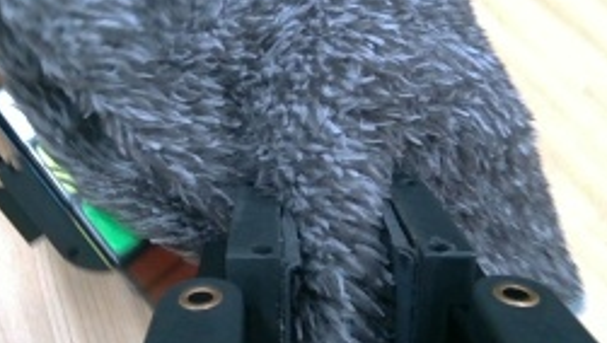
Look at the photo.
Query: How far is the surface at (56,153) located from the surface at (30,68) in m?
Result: 0.017 m
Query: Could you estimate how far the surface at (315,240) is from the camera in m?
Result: 0.086 m
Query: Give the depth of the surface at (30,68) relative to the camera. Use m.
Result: 0.094 m
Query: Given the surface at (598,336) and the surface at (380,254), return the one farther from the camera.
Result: the surface at (598,336)
